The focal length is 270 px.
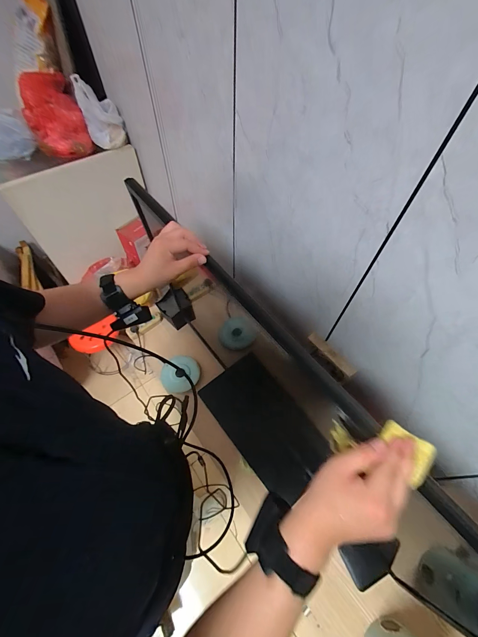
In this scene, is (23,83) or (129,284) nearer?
(129,284)

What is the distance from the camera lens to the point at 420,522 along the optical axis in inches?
31.46

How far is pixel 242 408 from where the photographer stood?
1.043 metres

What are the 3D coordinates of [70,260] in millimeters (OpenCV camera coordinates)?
(-820, -280, 1323)

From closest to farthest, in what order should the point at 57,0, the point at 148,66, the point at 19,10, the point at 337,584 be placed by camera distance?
the point at 337,584, the point at 148,66, the point at 57,0, the point at 19,10

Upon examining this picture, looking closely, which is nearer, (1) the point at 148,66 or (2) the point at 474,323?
(2) the point at 474,323

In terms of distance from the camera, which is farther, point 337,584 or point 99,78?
point 99,78

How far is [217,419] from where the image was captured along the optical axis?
3.392ft

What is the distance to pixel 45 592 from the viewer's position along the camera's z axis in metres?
0.270

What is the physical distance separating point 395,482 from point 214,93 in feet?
3.325

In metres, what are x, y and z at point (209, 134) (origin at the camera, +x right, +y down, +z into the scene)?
(-0.105, -0.653, 0.963)

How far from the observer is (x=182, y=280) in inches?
51.72

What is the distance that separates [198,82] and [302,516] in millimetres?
1056

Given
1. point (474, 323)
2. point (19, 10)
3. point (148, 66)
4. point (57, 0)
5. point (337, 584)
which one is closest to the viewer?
point (474, 323)

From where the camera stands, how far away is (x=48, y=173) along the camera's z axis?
1.170 meters

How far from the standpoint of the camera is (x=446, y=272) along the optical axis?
394mm

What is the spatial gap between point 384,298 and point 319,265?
0.543ft

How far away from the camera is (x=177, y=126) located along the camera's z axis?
1.025 m

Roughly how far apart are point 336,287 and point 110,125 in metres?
1.178

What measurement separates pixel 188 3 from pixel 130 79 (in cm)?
53.7

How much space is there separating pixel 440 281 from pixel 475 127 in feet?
0.635

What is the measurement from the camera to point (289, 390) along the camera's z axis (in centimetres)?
103.2

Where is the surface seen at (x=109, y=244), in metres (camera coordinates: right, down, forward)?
(-0.641, -0.366, 1.341)
